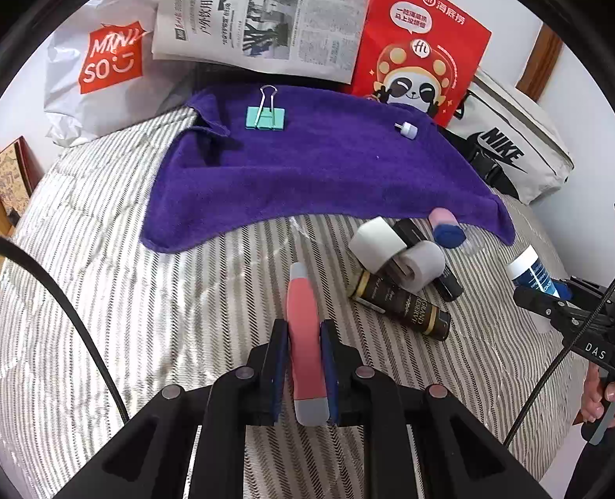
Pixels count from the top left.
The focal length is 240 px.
<question>Report the depth value at the dark tubes @ (x=401, y=303).
Options: 57.9 centimetres | 28.9 centimetres | 116.0 centimetres | 14.4 centimetres</question>
<answer>14.4 centimetres</answer>
<question>If I'm looking through this camera, how far away is the purple towel @ (x=319, y=170)?
Options: 121.1 centimetres | 16.1 centimetres | 61.8 centimetres | 31.6 centimetres</question>
<answer>16.1 centimetres</answer>
<question>Please report the distance between the lens and the small white cap @ (x=409, y=131).
Options: 30.8 centimetres | 55.5 centimetres</question>
<answer>30.8 centimetres</answer>
<question>The green binder clip @ (x=266, y=118) vs the pink tube @ (x=305, y=338): how much deeper into the scene is the first?
Options: 8.1 centimetres | 5.2 centimetres | 12.8 centimetres | 3.3 centimetres</question>
<answer>12.8 centimetres</answer>
<question>Compute the depth difference, the surface at (x=176, y=218) minus the surface at (x=190, y=370).
Options: 0.5 centimetres | 1.8 centimetres | 1.0 centimetres | 3.4 centimetres</question>
<answer>3.4 centimetres</answer>
<question>Is the surface at (x=309, y=391) farther from the camera than the surface at (x=448, y=145), or is it the other way around?
Options: the surface at (x=448, y=145) | the surface at (x=309, y=391)</question>
<answer>the surface at (x=448, y=145)</answer>
<question>Is the surface at (x=158, y=372) further back in the scene than the surface at (x=258, y=119)?
Options: Yes | No</question>
<answer>No</answer>
<question>How far does the surface at (x=240, y=372) lie from the point of view of this shot?
Options: 2.3 centimetres | 4.1 centimetres | 7.3 centimetres</question>
<answer>7.3 centimetres</answer>
